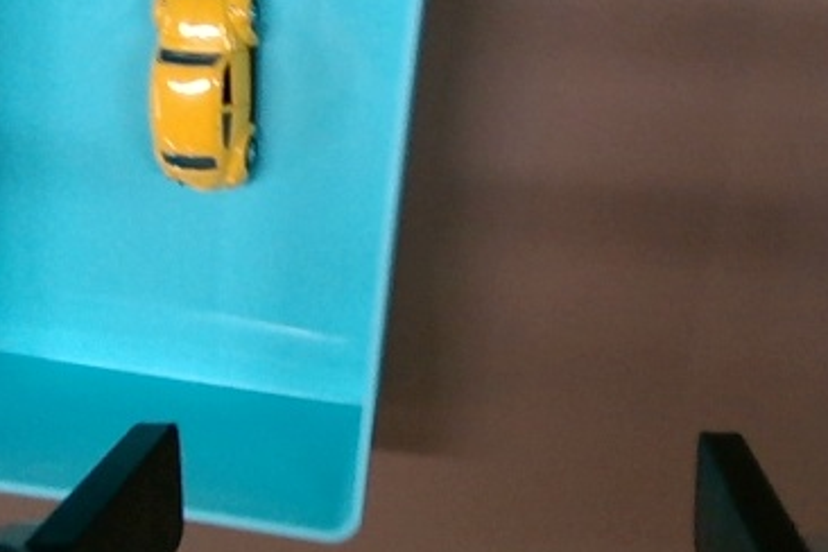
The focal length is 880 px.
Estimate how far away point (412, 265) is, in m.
0.46
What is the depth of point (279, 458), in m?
0.43
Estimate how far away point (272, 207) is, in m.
0.46
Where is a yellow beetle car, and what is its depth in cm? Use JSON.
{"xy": [204, 107], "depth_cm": 41.2}
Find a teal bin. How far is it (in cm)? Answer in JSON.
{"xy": [28, 297], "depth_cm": 47.2}
